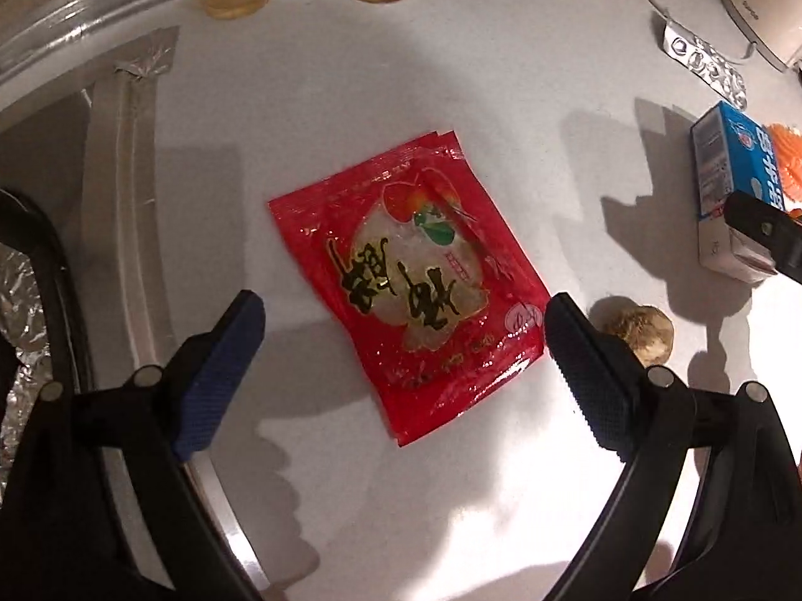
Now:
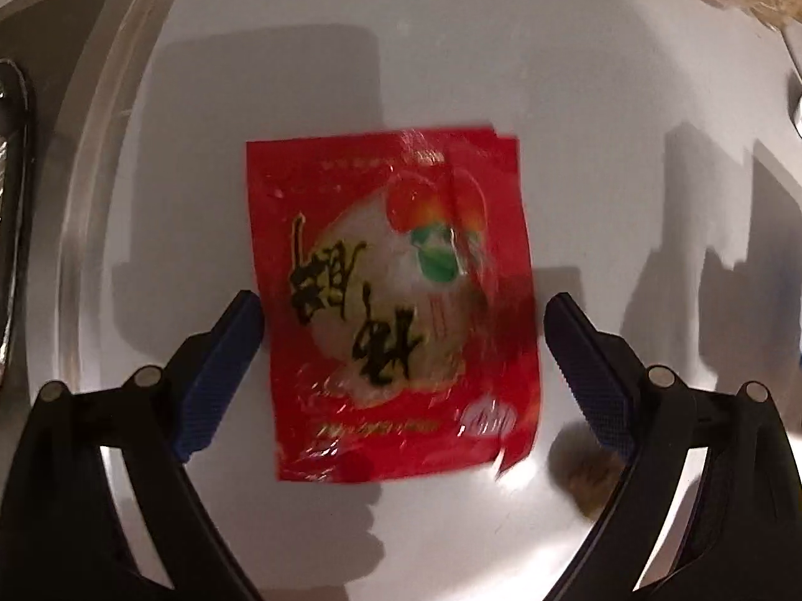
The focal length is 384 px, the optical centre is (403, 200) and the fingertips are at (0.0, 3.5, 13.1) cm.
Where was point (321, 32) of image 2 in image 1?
[292, 100]
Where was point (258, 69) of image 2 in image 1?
[254, 143]
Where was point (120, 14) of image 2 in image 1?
[112, 122]
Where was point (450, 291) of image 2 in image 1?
[455, 245]
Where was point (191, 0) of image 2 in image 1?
[172, 99]
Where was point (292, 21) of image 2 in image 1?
[267, 98]
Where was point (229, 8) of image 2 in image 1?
[209, 99]
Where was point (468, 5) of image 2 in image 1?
[392, 52]
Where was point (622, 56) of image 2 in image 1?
[512, 55]
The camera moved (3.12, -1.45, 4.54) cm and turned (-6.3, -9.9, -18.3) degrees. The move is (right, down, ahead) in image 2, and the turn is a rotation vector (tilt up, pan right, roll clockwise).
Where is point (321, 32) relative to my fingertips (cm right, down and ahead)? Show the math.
In image 1: (292, 100)
Lens distortion: noticeable, but triangulation still works here
Corrected for the turn = (292, 100) rotated by (6.3, 9.9, 18.3) degrees = (401, 37)
Disparity in x = 401 − 321 = 80 px
Pixels from centre = 401 − 403 = -2 px
Depth = (focal length × move right − pixels from centre × move ahead) / disparity = (384 × 3.12 − (-2) × 4.54) / 80 = (1198.08 − (-9.08)) / 80 = 1207.16 / 80 = 15.1 cm
Right of the camera ≈ -3.6 cm
Down from the camera ≈ -7.2 cm
Offset = (right, down, depth) − fingertips = (-3.6, -7.2, 15.1) − (0.0, 3.5, 13.1) = (-3.6, -10.7, 2.0) cm
Would closing now pinch that exact spot? no
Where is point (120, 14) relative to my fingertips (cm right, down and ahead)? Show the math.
In image 1: (112, 122)
Lens distortion: too large to triangulate
Estimated depth ≈ 13.6 cm
Right of the camera ≈ -14.2 cm
Down from the camera ≈ -9.3 cm
Offset = (right, down, depth) − fingertips = (-14.2, -9.3, 13.6) − (0.0, 3.5, 13.1) = (-14.2, -12.8, 0.5) cm
Would closing now pinch that exact spot? no
